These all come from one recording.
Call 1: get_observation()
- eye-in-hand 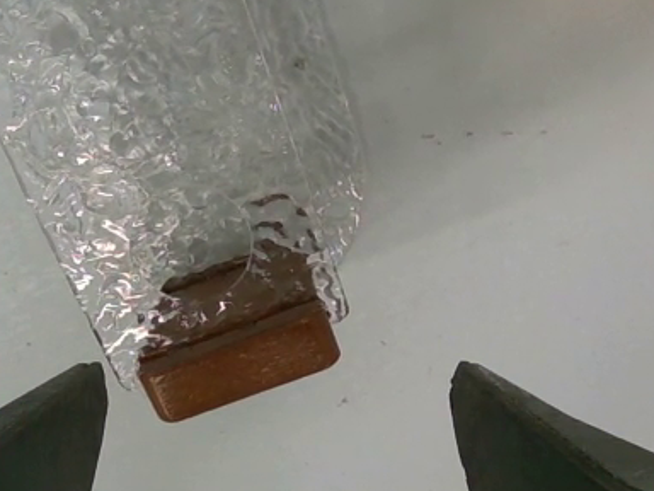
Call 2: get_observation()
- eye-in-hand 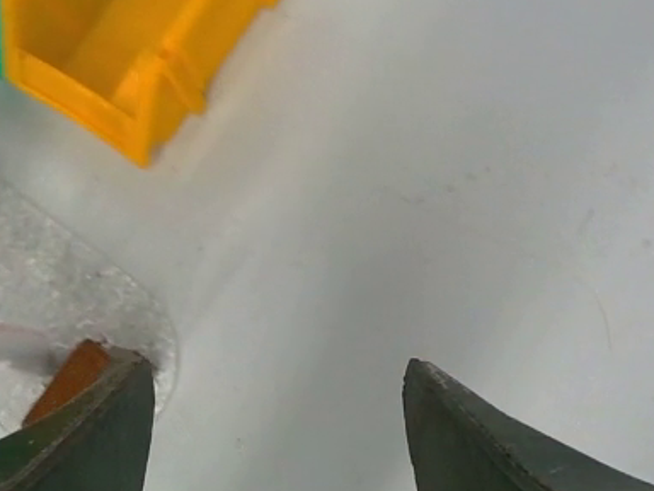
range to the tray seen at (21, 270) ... 17.2 inches
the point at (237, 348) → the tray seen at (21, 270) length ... 6.3 inches
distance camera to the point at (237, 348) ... 16.1 inches
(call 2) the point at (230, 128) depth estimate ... 17.7 inches
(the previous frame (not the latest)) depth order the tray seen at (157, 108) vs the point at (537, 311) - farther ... the point at (537, 311)
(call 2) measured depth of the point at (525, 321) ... 15.6 inches
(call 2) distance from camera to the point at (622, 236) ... 15.9 inches
